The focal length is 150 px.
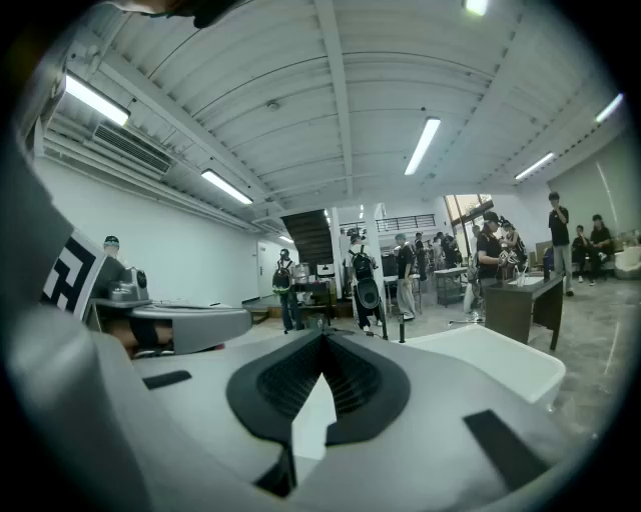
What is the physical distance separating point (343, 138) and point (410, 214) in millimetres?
4675

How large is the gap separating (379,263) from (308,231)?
2.30 meters

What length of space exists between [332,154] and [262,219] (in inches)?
98.94

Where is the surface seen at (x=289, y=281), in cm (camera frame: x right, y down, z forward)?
(-59.6, 52.9, 278.9)

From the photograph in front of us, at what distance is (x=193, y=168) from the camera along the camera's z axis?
1.83 meters

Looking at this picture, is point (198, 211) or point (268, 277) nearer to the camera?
point (198, 211)

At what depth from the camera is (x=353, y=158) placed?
2331 millimetres

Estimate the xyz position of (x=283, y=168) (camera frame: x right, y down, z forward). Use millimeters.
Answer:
(-663, -1504, 2419)

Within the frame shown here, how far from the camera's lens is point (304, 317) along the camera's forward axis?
3000 millimetres

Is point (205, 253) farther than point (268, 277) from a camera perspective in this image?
No

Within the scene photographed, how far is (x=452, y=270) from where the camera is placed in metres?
2.63

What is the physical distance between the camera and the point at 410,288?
8.123 ft

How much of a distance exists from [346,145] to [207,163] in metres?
2.16

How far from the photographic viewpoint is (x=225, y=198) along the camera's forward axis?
3012 mm

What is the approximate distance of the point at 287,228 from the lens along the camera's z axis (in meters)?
4.55

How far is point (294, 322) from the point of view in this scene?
112.47 inches
